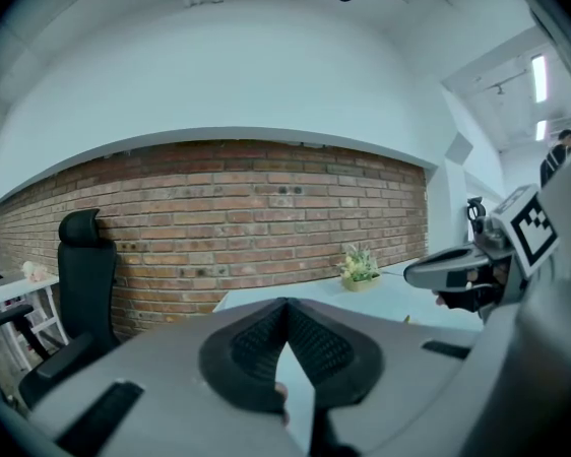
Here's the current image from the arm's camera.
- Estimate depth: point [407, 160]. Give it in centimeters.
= 78.3
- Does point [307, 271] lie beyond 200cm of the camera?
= No.
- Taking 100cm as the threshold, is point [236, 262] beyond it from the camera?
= No.
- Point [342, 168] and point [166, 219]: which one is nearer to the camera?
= point [166, 219]
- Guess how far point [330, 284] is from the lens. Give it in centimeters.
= 66.9
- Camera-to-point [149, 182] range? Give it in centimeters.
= 55.4
